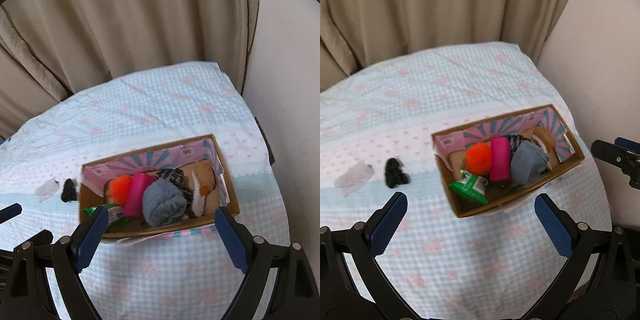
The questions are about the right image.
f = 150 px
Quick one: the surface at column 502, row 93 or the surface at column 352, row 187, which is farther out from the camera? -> The surface at column 502, row 93
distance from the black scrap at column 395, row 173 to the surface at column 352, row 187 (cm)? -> 15.9 cm
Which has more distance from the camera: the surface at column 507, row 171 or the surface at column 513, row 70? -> The surface at column 513, row 70
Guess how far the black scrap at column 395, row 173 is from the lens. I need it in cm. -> 32.8 cm
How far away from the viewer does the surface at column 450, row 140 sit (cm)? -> 32.1 cm
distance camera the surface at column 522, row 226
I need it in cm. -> 32.1 cm
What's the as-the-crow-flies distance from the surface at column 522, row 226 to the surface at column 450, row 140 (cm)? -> 25.5 cm
